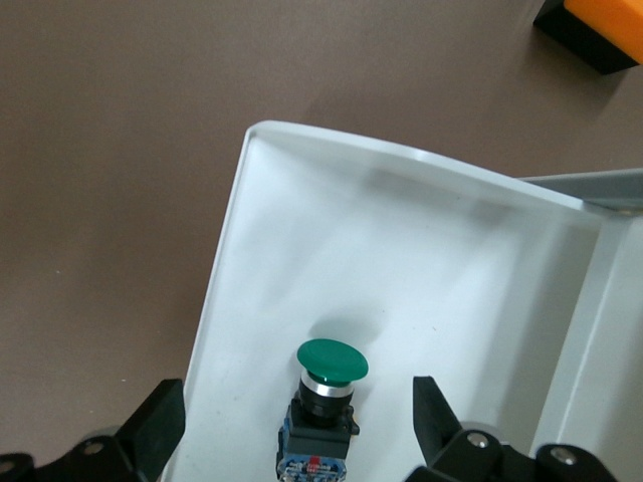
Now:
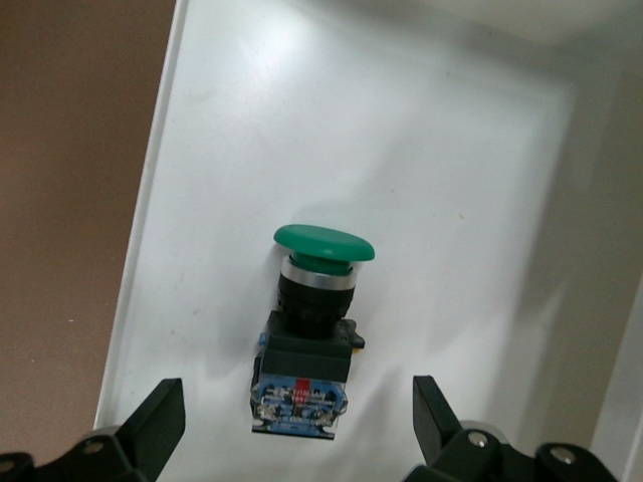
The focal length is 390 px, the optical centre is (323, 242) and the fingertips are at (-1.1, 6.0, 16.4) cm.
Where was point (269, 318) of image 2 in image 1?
[290, 405]
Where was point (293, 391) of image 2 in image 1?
[308, 464]
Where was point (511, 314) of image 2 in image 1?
[472, 398]
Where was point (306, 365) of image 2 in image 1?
[317, 447]
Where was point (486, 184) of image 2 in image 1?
[454, 305]
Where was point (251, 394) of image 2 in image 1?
[277, 464]
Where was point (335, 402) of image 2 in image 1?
[337, 472]
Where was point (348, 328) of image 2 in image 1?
[347, 415]
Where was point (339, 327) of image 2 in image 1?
[341, 416]
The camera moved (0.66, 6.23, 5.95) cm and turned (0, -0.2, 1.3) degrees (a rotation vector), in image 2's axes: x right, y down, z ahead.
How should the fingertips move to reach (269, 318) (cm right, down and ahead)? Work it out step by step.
Same point in image 1: (290, 405)
Lens distortion: small
With the camera's turn undone = (290, 405) rotated by (0, 0.2, -1.3) degrees = (295, 406)
Shift in y = 406 - 318 = 88 px
Pixels from centre = 406 - 242 = 164 px
Depth = (focal length · move down - pixels from centre · move ahead) / shift = (390 · 6.23 - 164 · 5.95) / 88 = (2429.7 - 975.8) / 88 = 1453.9 / 88 = 16.5 cm
Right of the camera = (x - centre x) · depth / focal length = (269 - 323) · 16.5 / 390 = -2.3 cm
Down from the camera = (y - centre y) · depth / focal length = (318 - 242) · 16.5 / 390 = 3.2 cm
Offset = (right, down, depth) - fingertips = (-2.3, 3.2, 16.5) - (-1.1, 6.0, 16.4) = (-1.2, -2.8, 0.1) cm
Between the fingers? no
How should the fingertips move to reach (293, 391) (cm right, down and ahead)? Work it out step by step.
Same point in image 1: (308, 464)
Lens distortion: small
With the camera's turn undone = (308, 464) rotated by (0, 0.2, -1.3) degrees = (314, 464)
Shift in y = 464 - 391 = 73 px
Pixels from centre = 464 - 242 = 222 px
Depth = (focal length · move down - pixels from centre · move ahead) / shift = (390 · 6.23 - 222 · 5.95) / 73 = (2429.7 - 1320.9) / 73 = 1108.8 / 73 = 15.2 cm
Right of the camera = (x - centre x) · depth / focal length = (293 - 323) · 15.2 / 390 = -1.2 cm
Down from the camera = (y - centre y) · depth / focal length = (391 - 242) · 15.2 / 390 = 5.8 cm
Offset = (right, down, depth) - fingertips = (-1.2, 5.8, 15.2) - (-1.1, 6.0, 16.4) = (-0.1, -0.2, -1.2) cm
Between the fingers? yes
